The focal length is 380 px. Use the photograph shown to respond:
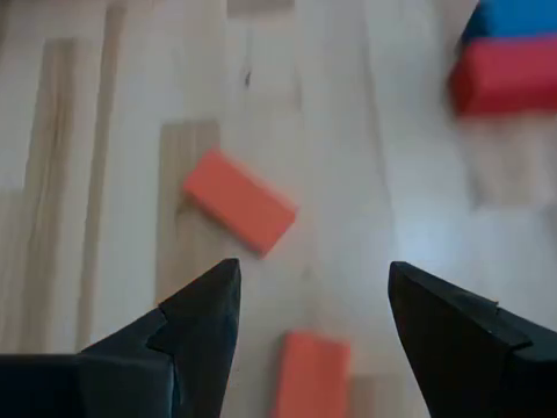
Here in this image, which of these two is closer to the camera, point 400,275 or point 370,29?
point 400,275

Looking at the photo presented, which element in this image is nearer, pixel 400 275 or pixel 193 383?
pixel 193 383

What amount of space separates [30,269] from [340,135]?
0.643 ft

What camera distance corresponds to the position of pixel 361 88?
0.228 m

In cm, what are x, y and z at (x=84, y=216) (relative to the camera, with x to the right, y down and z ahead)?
(-11.5, 0.4, 22.2)

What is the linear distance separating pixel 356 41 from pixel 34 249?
0.766 feet

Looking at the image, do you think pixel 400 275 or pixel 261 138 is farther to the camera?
pixel 261 138

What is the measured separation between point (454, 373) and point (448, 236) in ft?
0.451

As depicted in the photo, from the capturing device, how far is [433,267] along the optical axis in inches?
7.60

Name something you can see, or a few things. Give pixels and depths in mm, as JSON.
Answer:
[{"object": "red wooden block", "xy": [522, 72], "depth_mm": 188}, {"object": "blue wooden block", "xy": [537, 17], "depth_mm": 196}, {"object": "orange-red wooden block", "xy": [311, 366], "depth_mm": 178}]

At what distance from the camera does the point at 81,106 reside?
9.66 inches

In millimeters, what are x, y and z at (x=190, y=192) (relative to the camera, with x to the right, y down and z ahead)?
(-47, -9, 203)

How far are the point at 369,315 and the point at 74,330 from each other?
0.518 feet

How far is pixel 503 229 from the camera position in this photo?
0.639 feet

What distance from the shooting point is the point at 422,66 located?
22.8 cm

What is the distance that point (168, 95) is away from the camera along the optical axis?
241 mm

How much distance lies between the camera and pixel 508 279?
0.187 metres

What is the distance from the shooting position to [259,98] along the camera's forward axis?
0.233 meters
